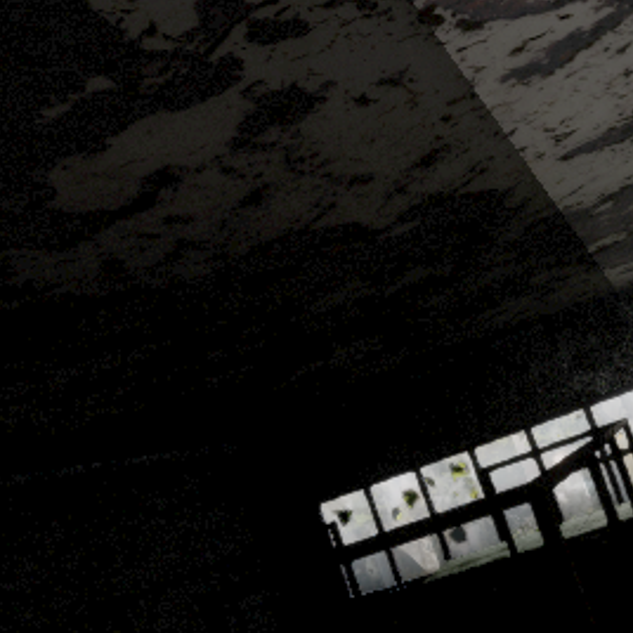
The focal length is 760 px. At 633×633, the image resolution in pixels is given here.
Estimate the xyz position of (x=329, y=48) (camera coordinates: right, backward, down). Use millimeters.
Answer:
(109, -3854, -1243)

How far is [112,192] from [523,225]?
14.7ft

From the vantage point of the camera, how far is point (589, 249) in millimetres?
9792

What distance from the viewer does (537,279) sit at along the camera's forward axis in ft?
35.0

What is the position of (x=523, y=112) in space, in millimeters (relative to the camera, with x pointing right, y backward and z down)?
(1421, -5127, -1353)

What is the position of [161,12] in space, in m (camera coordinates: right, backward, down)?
(-0.55, -3.34, -1.16)

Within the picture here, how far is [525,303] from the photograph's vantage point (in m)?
12.2

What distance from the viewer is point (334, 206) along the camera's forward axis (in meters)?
5.77

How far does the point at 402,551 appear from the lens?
22480 mm

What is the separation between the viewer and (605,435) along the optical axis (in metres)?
3.72

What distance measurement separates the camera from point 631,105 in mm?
5536

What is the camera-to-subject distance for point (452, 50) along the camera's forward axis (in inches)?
164

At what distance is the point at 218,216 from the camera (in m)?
5.34
